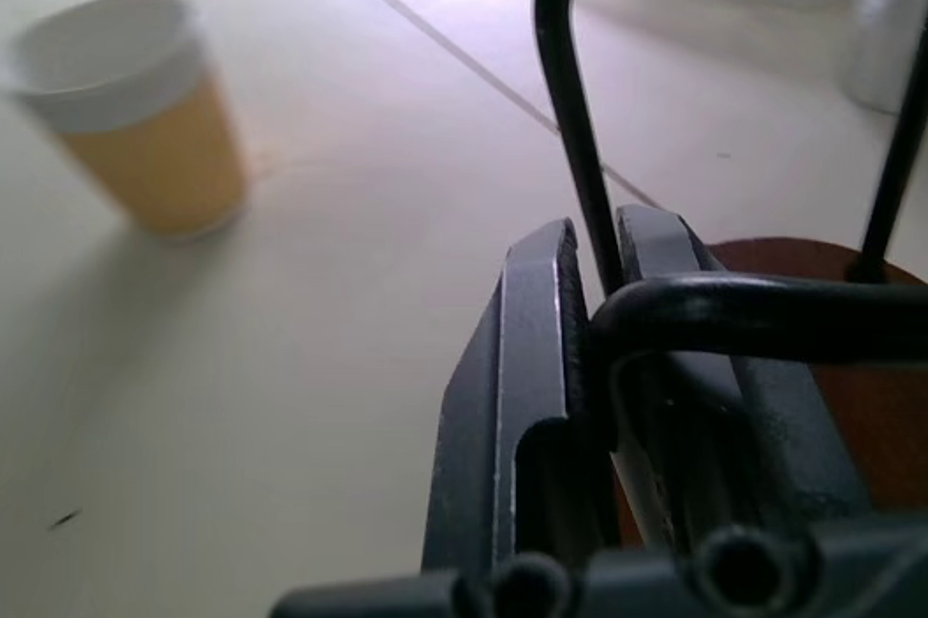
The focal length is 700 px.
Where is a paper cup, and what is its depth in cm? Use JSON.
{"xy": [152, 162], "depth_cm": 26.6}
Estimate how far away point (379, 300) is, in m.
0.25
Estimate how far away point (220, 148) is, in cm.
28.6
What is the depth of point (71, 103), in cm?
23.5
